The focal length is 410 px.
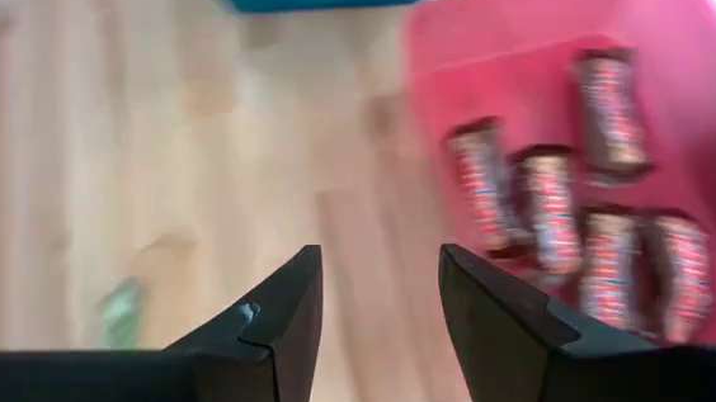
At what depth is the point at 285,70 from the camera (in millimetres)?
319

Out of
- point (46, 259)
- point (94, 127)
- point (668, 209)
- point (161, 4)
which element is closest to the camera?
point (668, 209)

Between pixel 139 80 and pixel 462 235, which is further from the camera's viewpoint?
pixel 139 80

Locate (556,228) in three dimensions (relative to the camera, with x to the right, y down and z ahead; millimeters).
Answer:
(120, 17, 252)

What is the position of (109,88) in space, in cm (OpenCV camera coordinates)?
(-19.6, -8.9, 32.0)

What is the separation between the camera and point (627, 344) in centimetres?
6.2

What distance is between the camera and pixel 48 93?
0.321m

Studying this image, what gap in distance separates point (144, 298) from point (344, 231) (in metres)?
0.143

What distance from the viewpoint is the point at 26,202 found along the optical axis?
0.297 m

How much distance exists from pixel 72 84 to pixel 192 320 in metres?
0.215

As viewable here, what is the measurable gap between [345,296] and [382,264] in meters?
0.032

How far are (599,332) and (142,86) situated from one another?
13.62 inches

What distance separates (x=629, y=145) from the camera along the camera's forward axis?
270mm

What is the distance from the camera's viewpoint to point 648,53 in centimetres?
29.3

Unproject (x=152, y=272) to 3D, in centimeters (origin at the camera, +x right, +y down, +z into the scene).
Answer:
(-14.1, 4.9, 28.1)

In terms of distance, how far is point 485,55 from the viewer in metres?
0.312

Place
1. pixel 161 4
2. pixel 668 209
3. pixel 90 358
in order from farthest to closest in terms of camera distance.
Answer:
pixel 161 4, pixel 668 209, pixel 90 358

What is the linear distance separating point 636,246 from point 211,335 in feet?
0.891

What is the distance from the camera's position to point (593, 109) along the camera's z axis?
0.281 metres

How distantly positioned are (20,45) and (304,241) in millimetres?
294

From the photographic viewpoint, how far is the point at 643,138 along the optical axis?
0.286 meters

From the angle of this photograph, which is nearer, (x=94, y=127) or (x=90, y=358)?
(x=90, y=358)

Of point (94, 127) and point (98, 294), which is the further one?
point (94, 127)
